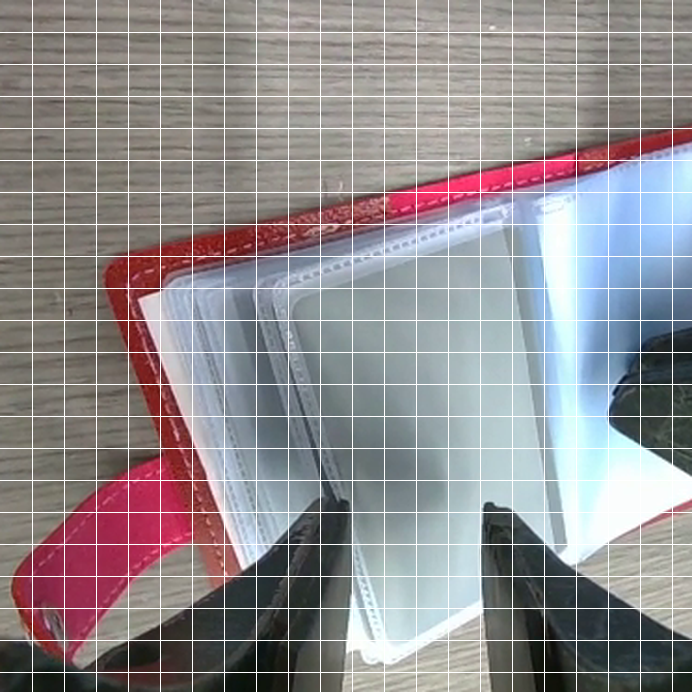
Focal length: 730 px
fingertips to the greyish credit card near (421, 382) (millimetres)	30
